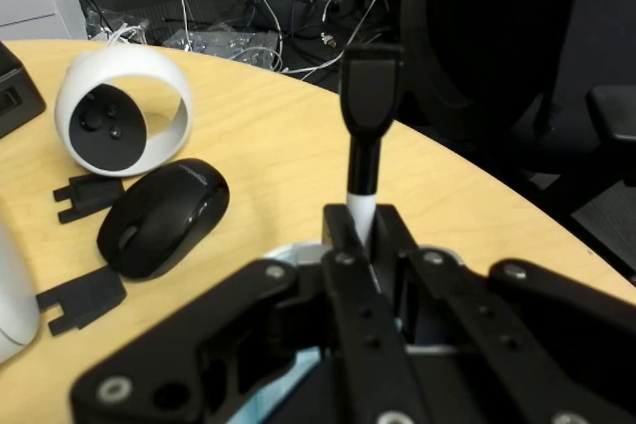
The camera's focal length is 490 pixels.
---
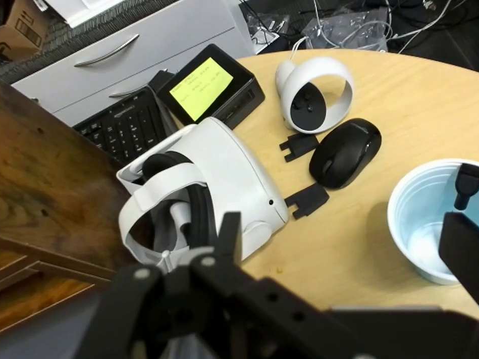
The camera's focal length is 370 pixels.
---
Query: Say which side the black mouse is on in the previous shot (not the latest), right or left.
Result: left
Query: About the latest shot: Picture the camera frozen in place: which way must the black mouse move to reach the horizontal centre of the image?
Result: left
